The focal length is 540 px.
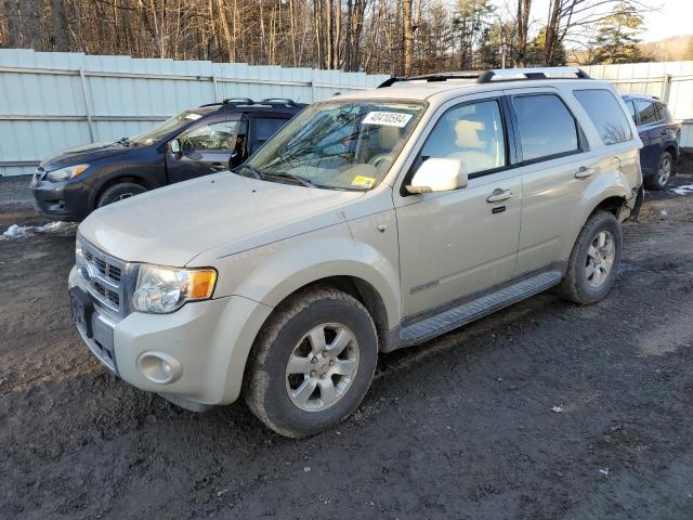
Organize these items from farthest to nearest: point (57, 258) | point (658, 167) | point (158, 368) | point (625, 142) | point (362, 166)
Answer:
point (658, 167) → point (57, 258) → point (625, 142) → point (362, 166) → point (158, 368)

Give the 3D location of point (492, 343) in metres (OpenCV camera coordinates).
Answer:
(1.14, 0.66, 4.20)

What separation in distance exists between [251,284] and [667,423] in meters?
2.53

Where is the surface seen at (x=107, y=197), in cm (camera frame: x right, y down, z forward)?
(-307, -80, 693)

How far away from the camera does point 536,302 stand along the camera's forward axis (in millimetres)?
5027

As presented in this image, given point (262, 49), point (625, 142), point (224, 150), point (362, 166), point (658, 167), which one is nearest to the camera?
point (362, 166)

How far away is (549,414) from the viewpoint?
3.26 metres

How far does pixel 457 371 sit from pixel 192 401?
1.88m

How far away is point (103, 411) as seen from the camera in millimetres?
3316

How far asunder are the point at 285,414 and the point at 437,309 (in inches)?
51.7

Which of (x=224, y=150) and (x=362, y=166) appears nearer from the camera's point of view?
(x=362, y=166)

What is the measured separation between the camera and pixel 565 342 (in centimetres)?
421

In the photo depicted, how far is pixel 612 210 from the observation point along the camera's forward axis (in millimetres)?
5031

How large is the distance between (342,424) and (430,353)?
1120 mm

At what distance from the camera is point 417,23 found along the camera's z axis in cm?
2323

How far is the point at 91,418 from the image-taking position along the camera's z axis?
10.6 feet

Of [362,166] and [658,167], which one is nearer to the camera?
[362,166]

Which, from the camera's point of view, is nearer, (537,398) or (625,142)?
(537,398)

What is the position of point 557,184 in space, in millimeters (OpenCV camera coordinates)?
(1650, -590, 4219)

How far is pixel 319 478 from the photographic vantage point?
274cm

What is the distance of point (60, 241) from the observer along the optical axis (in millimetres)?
7105

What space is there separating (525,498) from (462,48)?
3670 centimetres

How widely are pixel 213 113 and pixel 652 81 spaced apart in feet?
47.4
